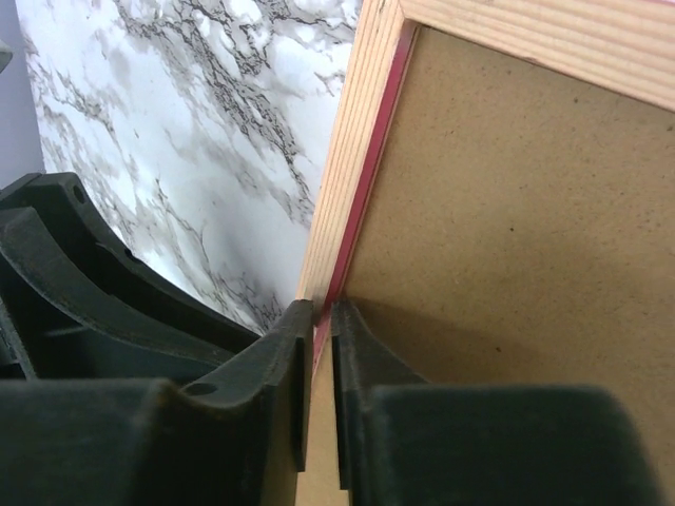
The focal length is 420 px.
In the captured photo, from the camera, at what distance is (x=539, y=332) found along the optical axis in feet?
0.35

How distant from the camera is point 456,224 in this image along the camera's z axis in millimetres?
113

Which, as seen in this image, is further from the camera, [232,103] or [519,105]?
[232,103]

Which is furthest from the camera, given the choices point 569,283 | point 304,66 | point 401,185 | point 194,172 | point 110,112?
point 110,112

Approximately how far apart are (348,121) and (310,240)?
44 millimetres

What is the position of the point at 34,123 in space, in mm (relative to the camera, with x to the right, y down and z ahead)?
(-340, -146, 454)

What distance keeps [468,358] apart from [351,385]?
0.202 ft

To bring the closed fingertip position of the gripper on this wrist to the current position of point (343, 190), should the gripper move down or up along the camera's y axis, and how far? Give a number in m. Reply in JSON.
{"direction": "up", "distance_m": 0.040}

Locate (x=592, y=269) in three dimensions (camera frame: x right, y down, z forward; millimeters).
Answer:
(57, 3, 93)

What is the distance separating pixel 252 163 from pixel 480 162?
112mm

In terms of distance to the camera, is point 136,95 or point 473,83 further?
point 136,95

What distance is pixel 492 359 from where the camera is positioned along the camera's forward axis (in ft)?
0.39

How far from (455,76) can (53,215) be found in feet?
0.49

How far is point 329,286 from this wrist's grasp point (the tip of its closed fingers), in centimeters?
0.9

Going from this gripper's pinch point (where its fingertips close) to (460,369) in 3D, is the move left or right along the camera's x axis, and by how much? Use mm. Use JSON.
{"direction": "right", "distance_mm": 43}

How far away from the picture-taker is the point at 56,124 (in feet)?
1.21

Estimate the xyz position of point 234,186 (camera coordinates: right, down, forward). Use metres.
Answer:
(-0.051, -0.034, 0.201)

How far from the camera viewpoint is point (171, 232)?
0.27 meters

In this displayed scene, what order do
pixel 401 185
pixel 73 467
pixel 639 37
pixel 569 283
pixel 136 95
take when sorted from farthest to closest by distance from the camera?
1. pixel 136 95
2. pixel 401 185
3. pixel 569 283
4. pixel 639 37
5. pixel 73 467

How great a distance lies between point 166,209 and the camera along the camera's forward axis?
26.2 centimetres

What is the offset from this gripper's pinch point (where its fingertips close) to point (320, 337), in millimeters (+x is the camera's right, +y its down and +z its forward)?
(-2, 13, 14)

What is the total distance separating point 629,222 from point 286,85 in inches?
4.82

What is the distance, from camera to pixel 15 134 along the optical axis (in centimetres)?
44.9

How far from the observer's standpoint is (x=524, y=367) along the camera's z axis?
0.367 ft

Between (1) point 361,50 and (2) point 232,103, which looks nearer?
(1) point 361,50

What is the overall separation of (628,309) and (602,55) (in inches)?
2.12

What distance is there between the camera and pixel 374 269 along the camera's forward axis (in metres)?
0.14
